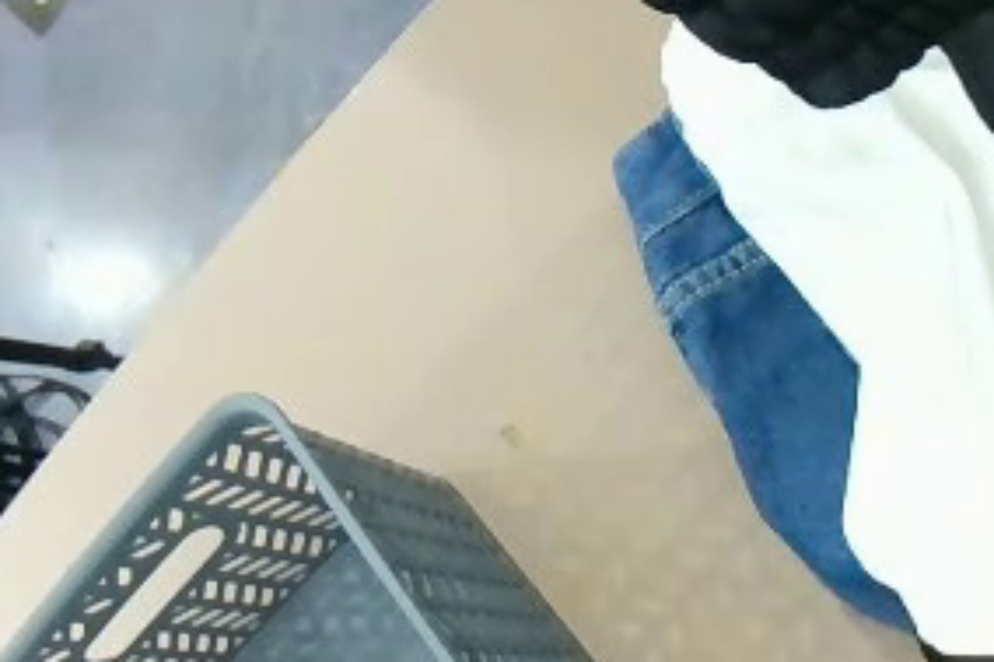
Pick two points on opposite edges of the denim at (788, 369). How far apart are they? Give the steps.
Real size ≈ 5.0 cm
Opposite edges: (714, 406), (837, 346)
Apparent size = √((837 - 714)² + (406 - 346)²) = 137 px
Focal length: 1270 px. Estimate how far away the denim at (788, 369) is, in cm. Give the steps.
Depth = focal length · real size / apparent size = 1270 · 5.0 / 137 = 46.4 cm
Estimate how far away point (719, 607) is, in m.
0.478
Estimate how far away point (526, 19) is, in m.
0.557
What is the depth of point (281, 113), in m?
1.743
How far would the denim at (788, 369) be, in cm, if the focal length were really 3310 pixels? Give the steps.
Depth = focal length · real size / apparent size = 3310 · 5.0 / 137 = 120.8 cm
